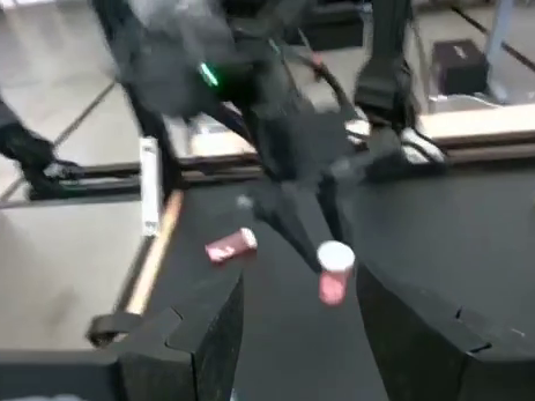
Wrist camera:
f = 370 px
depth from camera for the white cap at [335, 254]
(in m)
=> It's about 0.308 m away.
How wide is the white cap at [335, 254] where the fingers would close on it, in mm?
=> Somewhere near 29 mm.
